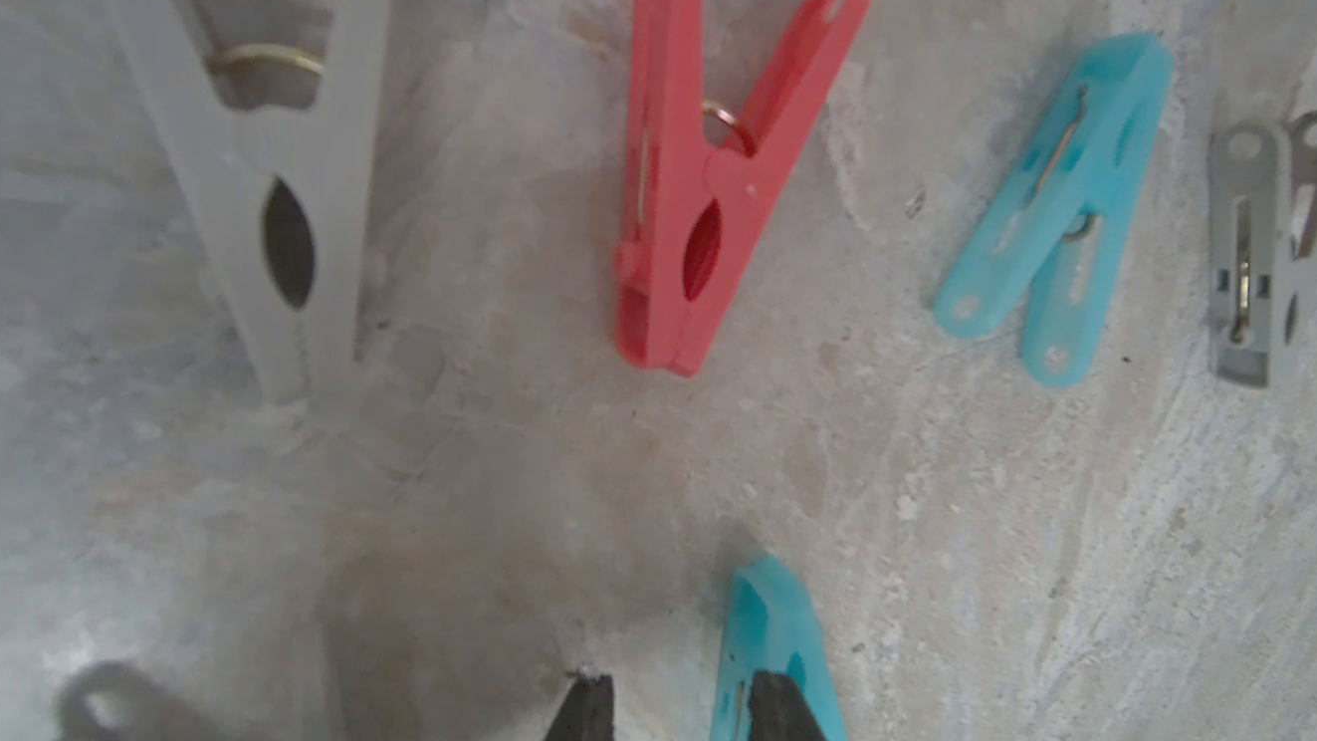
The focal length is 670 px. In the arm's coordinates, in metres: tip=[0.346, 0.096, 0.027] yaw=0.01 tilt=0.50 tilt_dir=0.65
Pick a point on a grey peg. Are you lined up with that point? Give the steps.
Grey peg: pixel (1234, 177)
Where the gripper would land: (650, 646)
Offset right in the image: about 0.129 m
Offset up in the image: about 0.071 m
Image right, in the arm's axes = (cos(yaw), sin(yaw)) = (cos(0.01), sin(0.01)) = (1.000, 0.010)
Image up, in the arm's axes = (-sin(yaw), cos(yaw)) = (-0.010, 1.000)
Move = offset right * image right + offset up * image up = 0.129 * (1.000, 0.010) + 0.071 * (-0.010, 1.000) = (0.128, 0.072) m
Goal = tip + move = (0.346, 0.096) + (0.128, 0.072) = (0.474, 0.168) m
Length of the move = sqrt(0.128^2 + 0.072^2) = 0.147 m
Lined up (within 0.02 m)? 0.147 >= 0.02, so no
